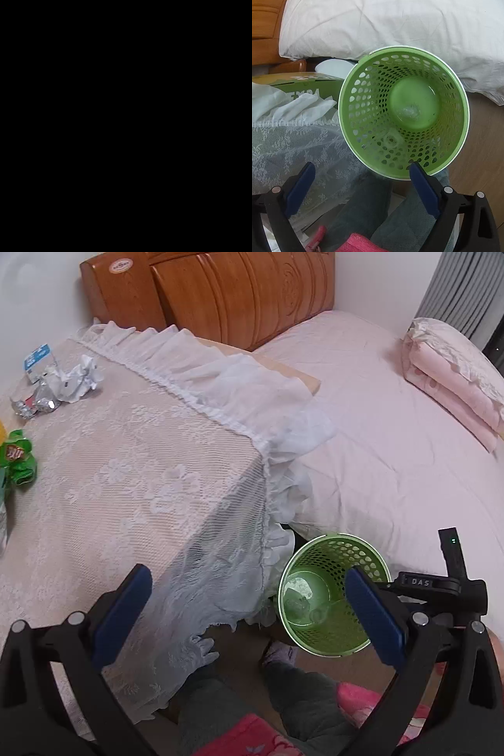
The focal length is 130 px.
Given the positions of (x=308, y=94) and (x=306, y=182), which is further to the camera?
(x=308, y=94)

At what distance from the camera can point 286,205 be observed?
5.5 centimetres

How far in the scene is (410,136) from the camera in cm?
43.0

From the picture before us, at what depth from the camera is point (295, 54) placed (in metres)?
0.39

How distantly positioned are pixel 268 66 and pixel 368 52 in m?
0.57

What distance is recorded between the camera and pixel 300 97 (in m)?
0.21

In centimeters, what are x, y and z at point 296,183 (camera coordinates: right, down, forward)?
(-5.7, 4.2, 7.2)

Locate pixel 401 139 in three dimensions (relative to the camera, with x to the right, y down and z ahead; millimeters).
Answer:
(75, 41, 409)

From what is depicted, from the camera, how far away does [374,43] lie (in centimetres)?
25.0

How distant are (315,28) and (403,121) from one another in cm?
45.3

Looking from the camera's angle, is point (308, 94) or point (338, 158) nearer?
point (308, 94)

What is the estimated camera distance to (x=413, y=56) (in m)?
0.20

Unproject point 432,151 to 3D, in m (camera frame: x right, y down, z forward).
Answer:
(0.132, 0.061, 0.286)

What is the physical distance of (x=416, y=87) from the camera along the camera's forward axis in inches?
16.81

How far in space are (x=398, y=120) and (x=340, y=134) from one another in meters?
0.23

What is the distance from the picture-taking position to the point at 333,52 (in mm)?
319

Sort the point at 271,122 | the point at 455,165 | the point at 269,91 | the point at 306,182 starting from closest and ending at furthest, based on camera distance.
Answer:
the point at 306,182 < the point at 269,91 < the point at 271,122 < the point at 455,165

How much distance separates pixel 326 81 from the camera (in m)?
0.30

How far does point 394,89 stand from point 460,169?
0.68 m

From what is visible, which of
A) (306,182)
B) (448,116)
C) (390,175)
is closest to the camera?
(306,182)

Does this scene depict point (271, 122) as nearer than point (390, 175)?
Yes

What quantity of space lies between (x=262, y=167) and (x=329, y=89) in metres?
0.27

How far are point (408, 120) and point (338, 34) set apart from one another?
0.37m
